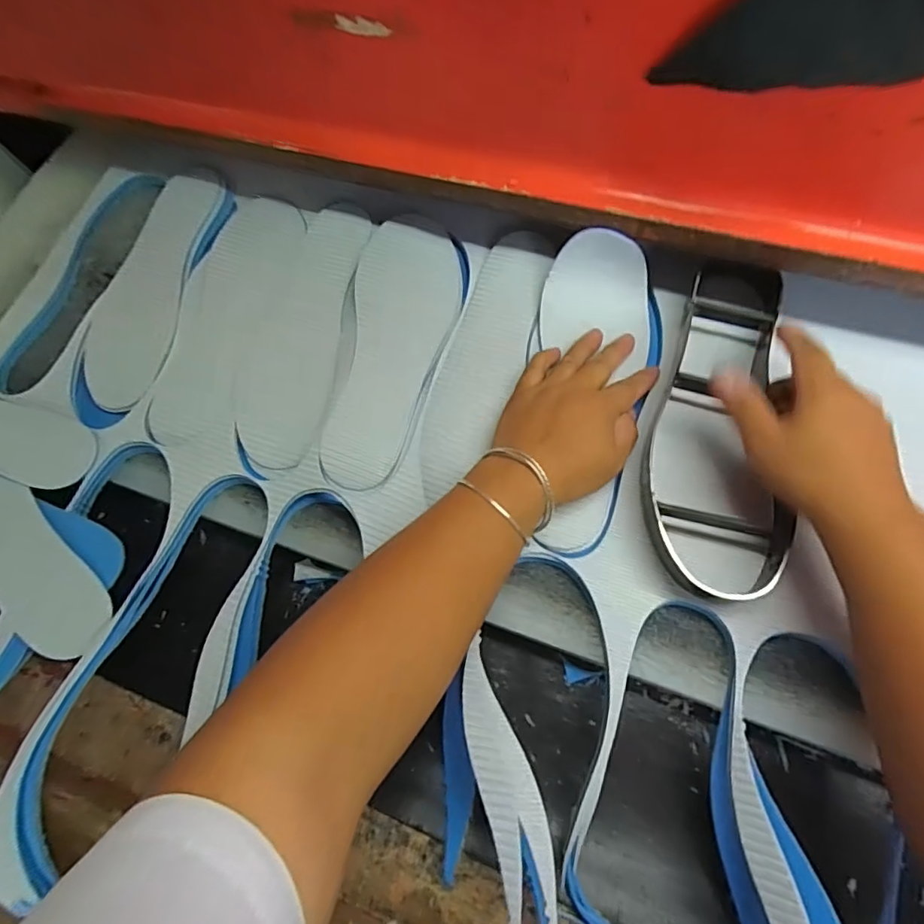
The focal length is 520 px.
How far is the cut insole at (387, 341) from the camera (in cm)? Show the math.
Endpoints: (421, 224), (366, 490)
Actual size: about 23.3 cm
Size in pixels = sqrt((421 - 366)^2 + (490 - 224)^2) = 272 px
Distance = focal length * actual size / size in pixels = 520 * 23.3 / 272 = 44.5 cm
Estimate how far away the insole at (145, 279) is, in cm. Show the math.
Endpoints: (186, 176), (100, 408)
Actual size: about 23.2 cm
Size in pixels = sqrt((186 - 100)^2 + (408 - 176)^2) = 247 px
Distance = focal length * actual size / size in pixels = 520 * 23.2 / 247 = 48.8 cm
